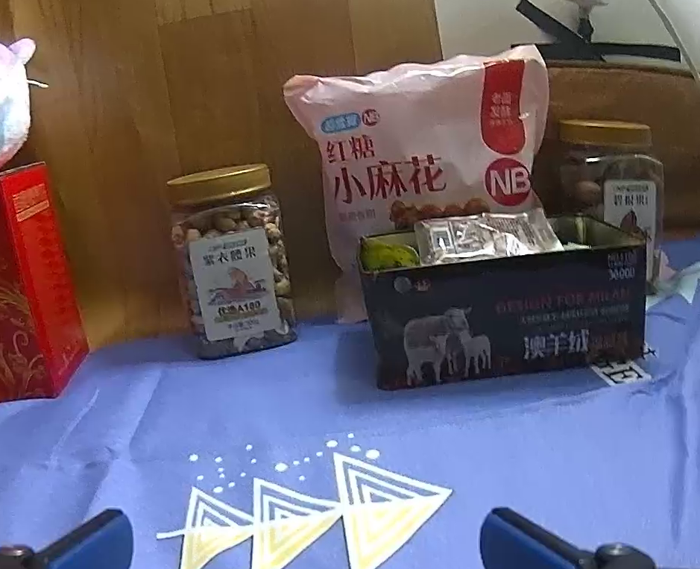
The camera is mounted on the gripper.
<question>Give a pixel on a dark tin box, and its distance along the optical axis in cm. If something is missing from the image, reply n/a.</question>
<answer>[504, 312], 36 cm</answer>
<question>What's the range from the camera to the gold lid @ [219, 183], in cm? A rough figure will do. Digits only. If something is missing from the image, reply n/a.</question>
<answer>44</answer>
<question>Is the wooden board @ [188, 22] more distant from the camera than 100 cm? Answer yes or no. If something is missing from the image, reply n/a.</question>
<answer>No.</answer>
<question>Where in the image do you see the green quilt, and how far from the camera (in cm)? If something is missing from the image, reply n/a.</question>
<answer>n/a</answer>
